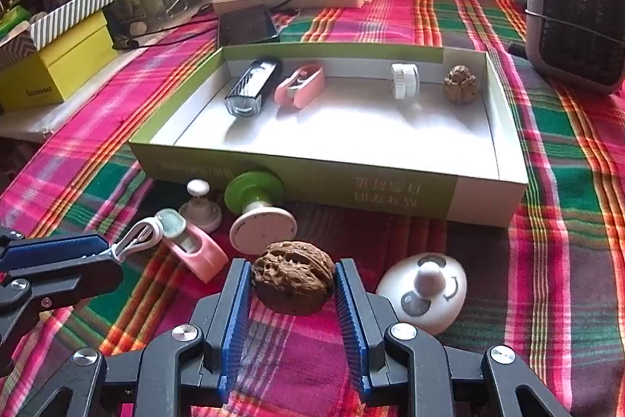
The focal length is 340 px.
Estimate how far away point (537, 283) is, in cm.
12.9
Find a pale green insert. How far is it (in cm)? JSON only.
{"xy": [172, 223], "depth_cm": 17.2}
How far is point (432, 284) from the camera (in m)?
0.122
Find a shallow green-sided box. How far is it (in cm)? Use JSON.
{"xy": [401, 190], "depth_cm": 15.9}
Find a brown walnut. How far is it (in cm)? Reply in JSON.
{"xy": [292, 277], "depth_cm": 10.5}
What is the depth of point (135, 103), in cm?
33.3
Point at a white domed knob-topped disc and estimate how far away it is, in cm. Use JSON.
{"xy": [425, 293], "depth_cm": 12.2}
